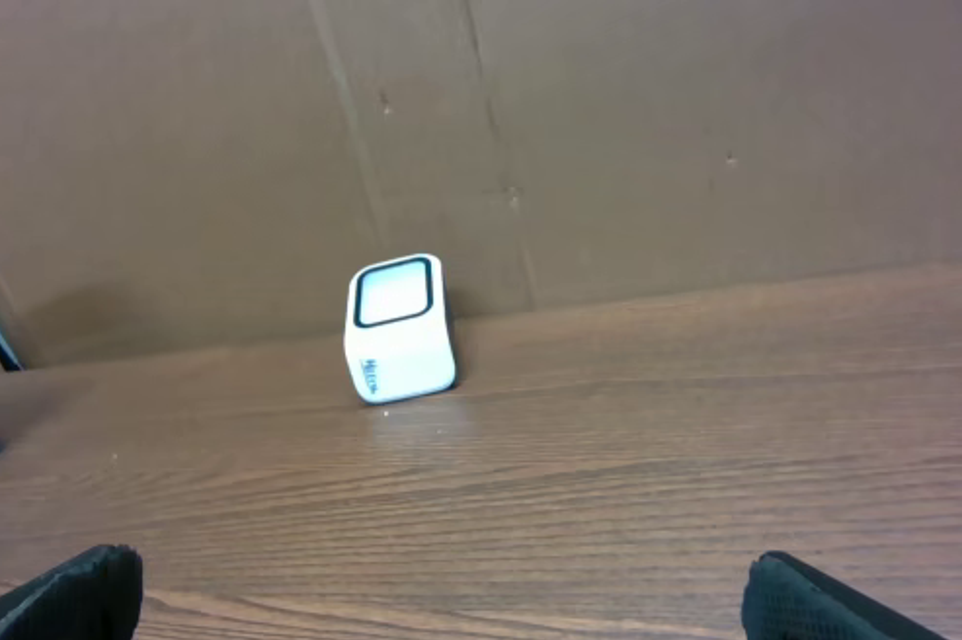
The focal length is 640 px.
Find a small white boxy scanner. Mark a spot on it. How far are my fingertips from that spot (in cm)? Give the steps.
Where the fingertips would meet: pixel (443, 581), depth ≈ 9.5 cm
Small white boxy scanner: pixel (400, 354), depth ≈ 53.1 cm
Forward = object depth − fingertip depth = 53.1 − 9.5 = 43.6 cm
Right of the fingertips ≈ -3.7 cm
Down from the fingertips ≈ -3.0 cm
Straight-line distance = √(forward² + right² + down²) = √(43.6² + (-3.7)² + (-3.0)²) = 43.9 cm
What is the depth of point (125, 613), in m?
0.09
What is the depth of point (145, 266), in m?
0.80
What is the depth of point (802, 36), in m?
0.48
